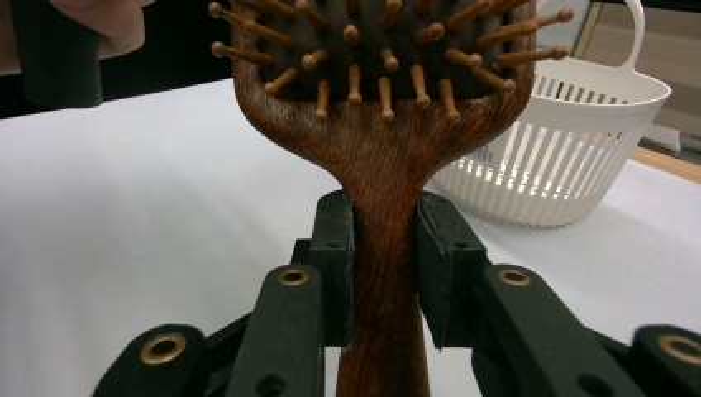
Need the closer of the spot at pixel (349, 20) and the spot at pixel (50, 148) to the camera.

spot at pixel (349, 20)

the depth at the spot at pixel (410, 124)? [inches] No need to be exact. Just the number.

3

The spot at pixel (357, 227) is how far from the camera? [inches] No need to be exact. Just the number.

4

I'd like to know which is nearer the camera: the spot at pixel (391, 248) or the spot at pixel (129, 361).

spot at pixel (129, 361)

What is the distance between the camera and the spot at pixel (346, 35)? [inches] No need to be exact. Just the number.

3

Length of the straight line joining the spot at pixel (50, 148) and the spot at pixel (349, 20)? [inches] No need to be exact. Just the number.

16

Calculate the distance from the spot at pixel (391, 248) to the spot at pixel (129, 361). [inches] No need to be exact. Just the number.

2

